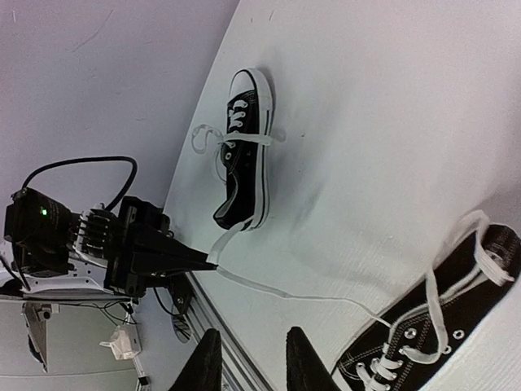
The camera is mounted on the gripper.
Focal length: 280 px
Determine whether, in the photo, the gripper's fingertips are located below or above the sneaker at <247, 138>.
The gripper's fingertips appear below the sneaker at <247, 138> in the photo.
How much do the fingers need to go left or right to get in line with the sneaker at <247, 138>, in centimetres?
Probably 1.2 cm left.
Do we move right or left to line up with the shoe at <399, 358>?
Should be right.
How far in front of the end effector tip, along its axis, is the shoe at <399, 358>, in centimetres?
I'd say 4.4 cm.
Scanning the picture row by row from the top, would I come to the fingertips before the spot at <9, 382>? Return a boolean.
True.
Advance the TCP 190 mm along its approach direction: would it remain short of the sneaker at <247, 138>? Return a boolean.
True
